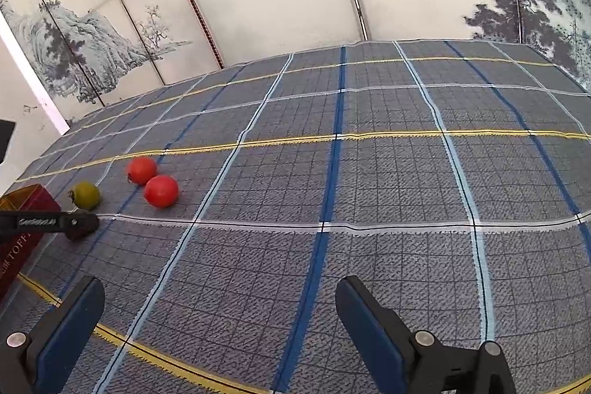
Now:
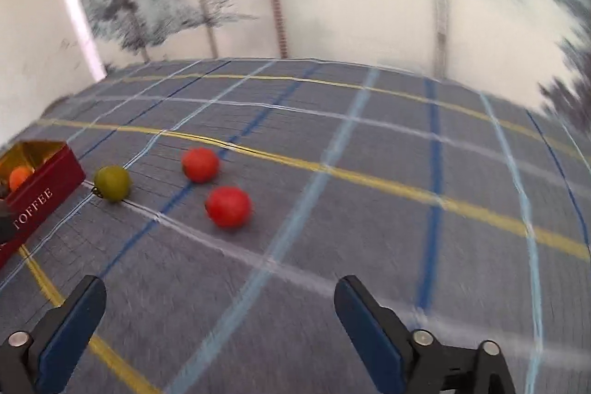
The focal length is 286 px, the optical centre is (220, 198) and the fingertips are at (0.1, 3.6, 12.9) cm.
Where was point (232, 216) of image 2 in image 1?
[161, 196]
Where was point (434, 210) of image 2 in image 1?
[335, 147]
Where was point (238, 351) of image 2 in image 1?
[176, 288]
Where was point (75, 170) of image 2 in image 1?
[52, 204]
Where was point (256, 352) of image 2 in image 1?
[189, 286]
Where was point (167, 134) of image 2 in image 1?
[119, 158]
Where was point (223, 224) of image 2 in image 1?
[158, 204]
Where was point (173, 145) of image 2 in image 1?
[124, 165]
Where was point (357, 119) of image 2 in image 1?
[271, 99]
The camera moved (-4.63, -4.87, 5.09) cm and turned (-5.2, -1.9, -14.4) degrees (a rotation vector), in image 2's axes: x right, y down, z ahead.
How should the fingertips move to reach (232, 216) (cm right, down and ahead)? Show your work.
Match in image 1: (161, 196)
Lens distortion: small
Corrected for the turn = (161, 196) rotated by (5.2, 1.9, 14.4) degrees = (176, 157)
Disparity in y = 157 - 216 = -59 px
Pixels from centre = 157 - 198 = -41 px
Depth = (focal length * move down - pixels from centre * move ahead) / disparity = (286 * (-4.87) - (-41) * 5.09) / (-59) = (-1392.82 - (-208.69)) / (-59) = -1184.13 / (-59) = 20.1 cm
Right of the camera = (x - centre x) * depth / focal length = (232 - 220) * 20.1 / 286 = 0.8 cm
Down from the camera = (y - centre y) * depth / focal length = (216 - 198) * 20.1 / 286 = 1.3 cm
Offset = (right, down, depth) - fingertips = (0.8, 1.3, 20.1) - (0.1, 3.6, 12.9) = (0.7, -2.3, 7.2) cm
Between the fingers? no
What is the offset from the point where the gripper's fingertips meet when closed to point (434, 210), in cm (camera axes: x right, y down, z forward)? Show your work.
Match in image 1: (335, 147)
Lens distortion: too large to triangulate
Estimated depth ~ 17.8 cm
Right of the camera ~ 16.8 cm
Down from the camera ~ 1.0 cm
Offset = (right, down, depth) - fingertips = (16.8, 1.0, 17.8) - (0.1, 3.6, 12.9) = (16.7, -2.6, 4.9) cm
Between the fingers? no
